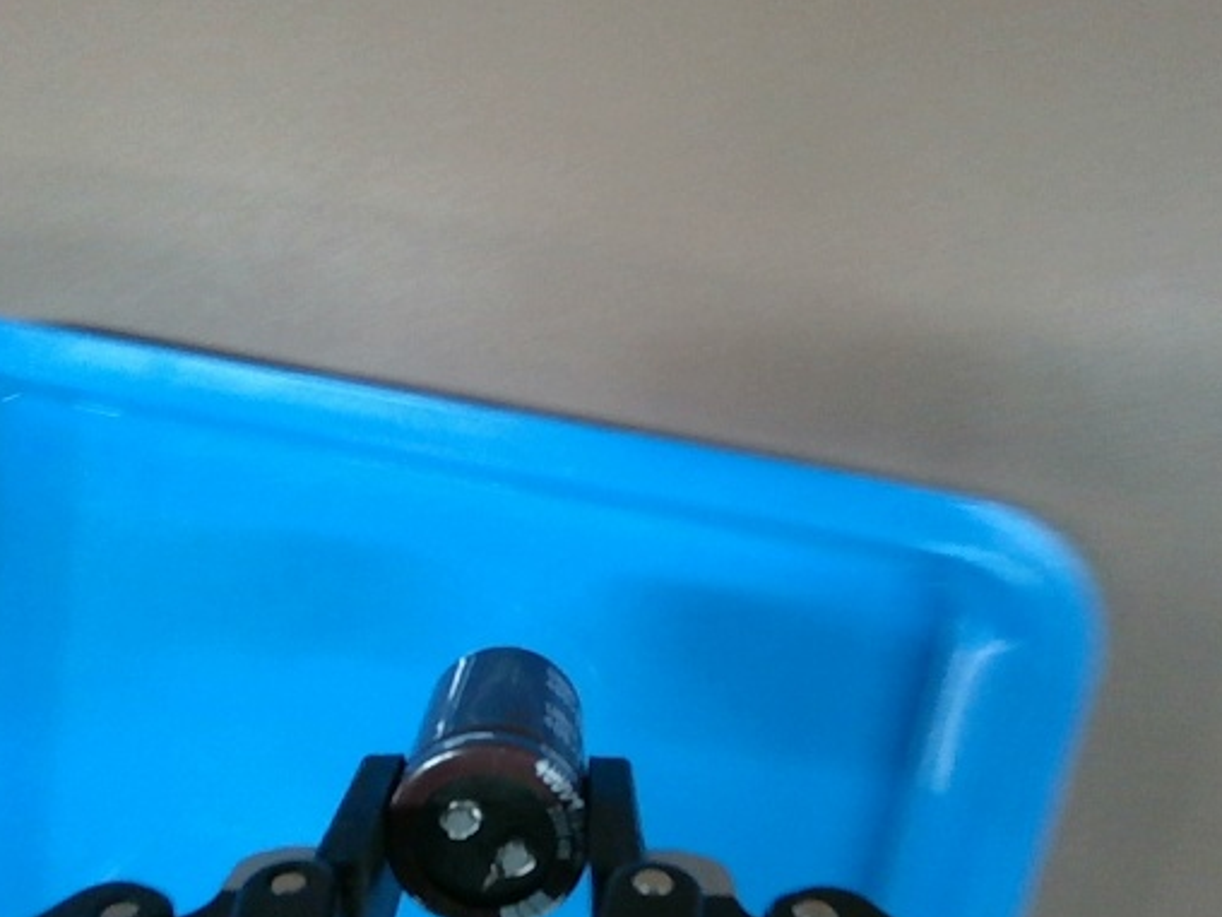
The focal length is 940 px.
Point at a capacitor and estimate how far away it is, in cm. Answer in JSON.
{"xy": [491, 788], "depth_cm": 13.6}
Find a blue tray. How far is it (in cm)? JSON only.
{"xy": [138, 602], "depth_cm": 28.3}
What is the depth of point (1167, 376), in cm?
24.0
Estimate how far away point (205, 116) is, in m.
0.256
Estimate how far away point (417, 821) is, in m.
0.137
